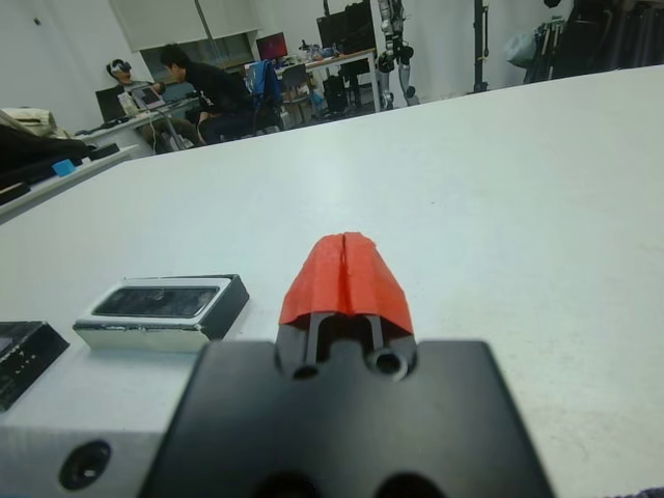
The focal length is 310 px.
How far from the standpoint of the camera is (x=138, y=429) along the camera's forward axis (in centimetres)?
15.2

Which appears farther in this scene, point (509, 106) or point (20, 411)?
point (509, 106)

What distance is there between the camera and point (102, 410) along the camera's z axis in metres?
0.167

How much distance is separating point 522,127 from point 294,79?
12.813 ft

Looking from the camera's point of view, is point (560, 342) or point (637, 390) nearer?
point (637, 390)

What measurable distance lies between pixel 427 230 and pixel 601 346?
5.18 inches

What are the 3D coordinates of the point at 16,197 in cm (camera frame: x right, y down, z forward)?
(-103.6, -22.6, 95.4)

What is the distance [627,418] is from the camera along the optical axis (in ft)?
0.341

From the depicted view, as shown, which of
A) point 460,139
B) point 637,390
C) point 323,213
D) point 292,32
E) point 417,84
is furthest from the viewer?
point 292,32

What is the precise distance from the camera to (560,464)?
0.098m

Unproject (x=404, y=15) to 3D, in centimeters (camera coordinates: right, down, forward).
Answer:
(49.6, -202.4, 244.7)

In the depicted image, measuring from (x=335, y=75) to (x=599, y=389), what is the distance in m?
4.637

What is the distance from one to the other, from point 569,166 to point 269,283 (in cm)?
27.5

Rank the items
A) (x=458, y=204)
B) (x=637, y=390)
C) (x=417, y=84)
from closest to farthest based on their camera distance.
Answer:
(x=637, y=390)
(x=458, y=204)
(x=417, y=84)

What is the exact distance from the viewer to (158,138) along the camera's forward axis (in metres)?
2.956

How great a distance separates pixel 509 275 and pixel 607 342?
0.057m

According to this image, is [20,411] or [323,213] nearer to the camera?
[20,411]

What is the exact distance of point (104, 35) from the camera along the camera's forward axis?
117.83 inches

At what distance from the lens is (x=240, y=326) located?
0.643 feet

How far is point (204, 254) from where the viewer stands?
29.3cm

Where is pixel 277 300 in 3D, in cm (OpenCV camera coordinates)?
(-4.3, 2.1, 20.7)

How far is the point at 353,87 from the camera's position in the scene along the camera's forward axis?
12.964 feet

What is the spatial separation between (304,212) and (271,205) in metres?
0.056
